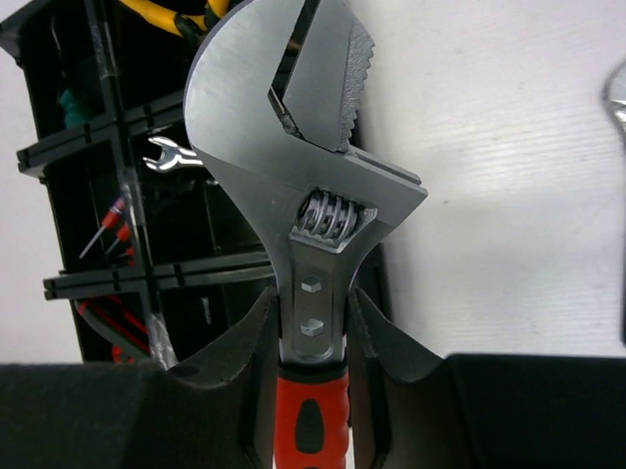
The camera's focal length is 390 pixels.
- How far is the spot at pixel (401, 298) from me, looking through this camera? Round it.
- ~0.31m
- What depth does the camera see the spot at pixel (224, 298) at? Round it.
- ~0.37m
- Judging from the image, how far is the spot at pixel (409, 350) from the spot at pixel (542, 100)? Round it.
- ~0.24m
- How far into the scene is the spot at pixel (542, 100), counting from the camera? Round it.
- ~0.25m
- How far does the spot at pixel (446, 272) lie from the point of view of this shot? Round it.
- ~0.29m
- Would the spot at pixel (409, 350) be farther from the viewpoint than the spot at pixel (466, 174)? Reply YES or NO.
- NO
